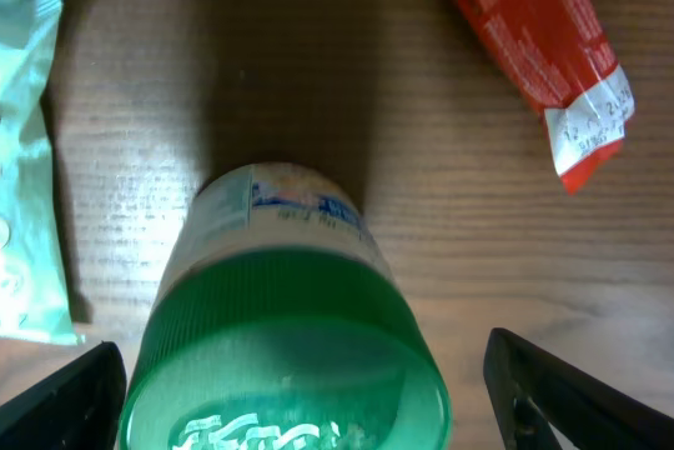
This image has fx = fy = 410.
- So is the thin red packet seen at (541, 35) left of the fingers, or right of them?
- Compared with the jaws, the thin red packet seen at (541, 35) is off to the right.
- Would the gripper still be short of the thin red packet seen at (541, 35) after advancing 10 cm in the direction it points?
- nope
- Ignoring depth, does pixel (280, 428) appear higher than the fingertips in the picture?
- Nope.
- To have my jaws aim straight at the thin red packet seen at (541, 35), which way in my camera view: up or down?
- Seen from the hand camera, aiming at the thin red packet seen at (541, 35) calls for a shift up.
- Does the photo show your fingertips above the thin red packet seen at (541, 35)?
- Nope.
